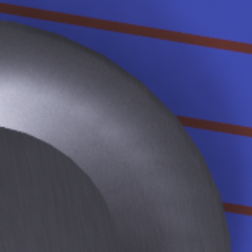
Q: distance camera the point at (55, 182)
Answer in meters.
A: 0.282 meters
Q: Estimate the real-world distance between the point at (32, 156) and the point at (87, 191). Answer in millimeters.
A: 28 millimeters
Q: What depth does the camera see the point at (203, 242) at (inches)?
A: 10.8 inches
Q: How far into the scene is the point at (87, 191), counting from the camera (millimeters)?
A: 283 millimeters
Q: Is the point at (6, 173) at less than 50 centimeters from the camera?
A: yes
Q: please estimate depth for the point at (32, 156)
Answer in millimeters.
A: 279 millimeters
